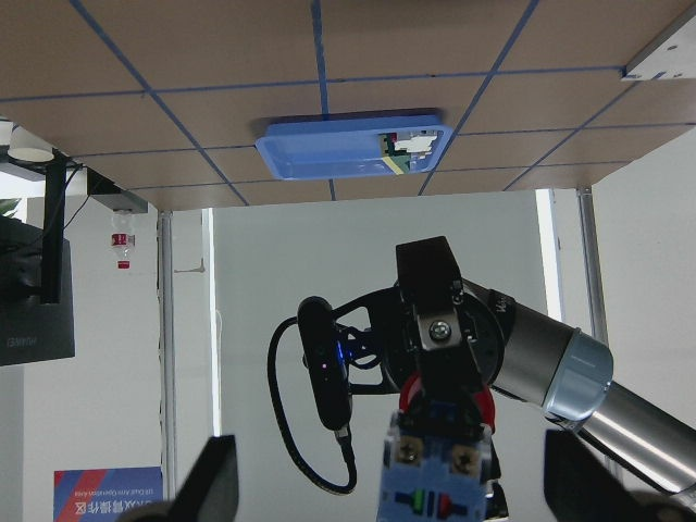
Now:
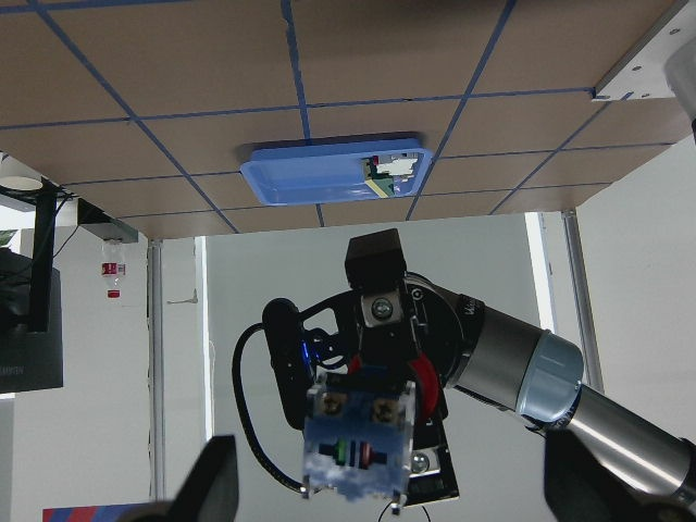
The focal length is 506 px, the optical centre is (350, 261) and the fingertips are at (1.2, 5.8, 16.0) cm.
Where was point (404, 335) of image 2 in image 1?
[461, 358]
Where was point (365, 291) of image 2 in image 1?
[420, 311]
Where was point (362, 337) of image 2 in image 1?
[419, 361]
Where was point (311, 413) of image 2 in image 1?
[388, 461]
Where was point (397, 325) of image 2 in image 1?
[456, 349]
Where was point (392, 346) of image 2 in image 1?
[449, 370]
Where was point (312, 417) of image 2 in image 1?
[389, 465]
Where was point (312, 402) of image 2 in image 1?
[389, 450]
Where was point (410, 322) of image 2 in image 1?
[468, 345]
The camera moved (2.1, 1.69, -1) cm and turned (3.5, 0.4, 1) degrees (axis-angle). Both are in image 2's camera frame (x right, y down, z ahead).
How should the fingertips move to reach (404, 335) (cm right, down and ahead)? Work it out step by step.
Match in image 1: (461, 358)
Lens distortion: small
With the camera's turn undone = (461, 358) rotated by (-3.5, -0.4, -1) degrees = (461, 388)
Disparity in x = 461 - 404 = 57 px
Pixels from centre = 461 - 350 = 111 px
Depth = (focal length * move right - pixels from centre * move ahead) / disparity = (506 * 2.1 - 111 * (-1)) / 57 = (1062.6 - (-111)) / 57 = 1173.6 / 57 = 20.6 cm
Right of the camera = (x - centre x) * depth / focal length = (404 - 350) * 20.6 / 506 = 2.2 cm
Down from the camera = (y - centre y) * depth / focal length = (335 - 261) * 20.6 / 506 = 3.0 cm
Offset = (right, down, depth) - fingertips = (2.2, 3.0, 20.6) - (1.2, 5.8, 16.0) = (1.0, -2.8, 4.6) cm
Between the fingers? no
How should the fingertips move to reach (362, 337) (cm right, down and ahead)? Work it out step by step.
Match in image 1: (419, 361)
Lens distortion: small
With the camera's turn undone = (419, 361) rotated by (-3.5, -0.4, -1) degrees = (418, 392)
Disparity in x = 418 - 362 = 56 px
Pixels from centre = 418 - 350 = 68 px
Depth = (focal length * move right - pixels from centre * move ahead) / disparity = (506 * 2.1 - 68 * (-1)) / 56 = (1062.6 - (-68)) / 56 = 1130.6 / 56 = 20.2 cm
Right of the camera = (x - centre x) * depth / focal length = (362 - 350) * 20.2 / 506 = 0.5 cm
Down from the camera = (y - centre y) * depth / focal length = (337 - 261) * 20.2 / 506 = 3.0 cm
Offset = (right, down, depth) - fingertips = (0.5, 3.0, 20.2) - (1.2, 5.8, 16.0) = (-0.7, -2.8, 4.2) cm
Between the fingers? no
